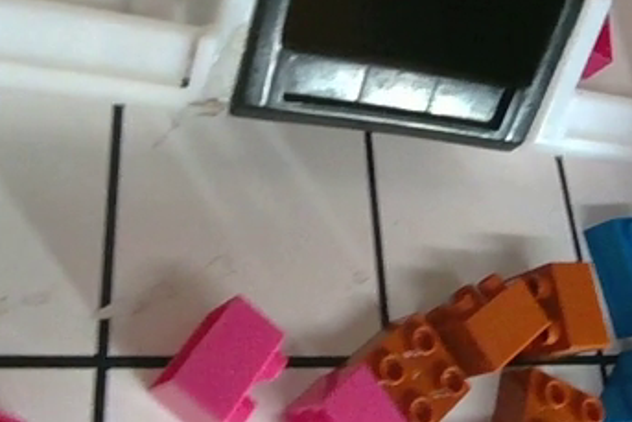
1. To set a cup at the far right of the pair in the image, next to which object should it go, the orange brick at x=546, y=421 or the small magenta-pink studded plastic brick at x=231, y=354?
the orange brick
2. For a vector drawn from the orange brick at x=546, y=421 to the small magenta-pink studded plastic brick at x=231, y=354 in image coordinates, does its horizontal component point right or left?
left
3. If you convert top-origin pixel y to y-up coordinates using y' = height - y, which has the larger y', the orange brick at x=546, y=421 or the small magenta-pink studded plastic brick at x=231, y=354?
the small magenta-pink studded plastic brick
